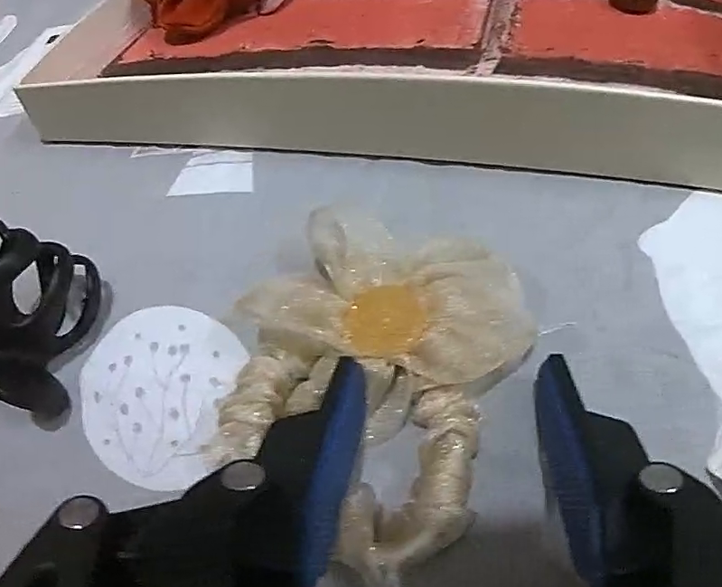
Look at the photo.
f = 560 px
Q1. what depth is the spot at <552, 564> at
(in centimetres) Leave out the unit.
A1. 10

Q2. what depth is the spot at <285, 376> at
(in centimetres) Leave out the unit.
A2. 13

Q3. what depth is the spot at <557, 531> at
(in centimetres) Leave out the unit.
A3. 11

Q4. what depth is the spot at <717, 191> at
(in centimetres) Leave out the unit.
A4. 15

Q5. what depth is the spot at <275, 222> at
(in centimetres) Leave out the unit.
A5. 18

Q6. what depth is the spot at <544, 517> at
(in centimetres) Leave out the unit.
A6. 11

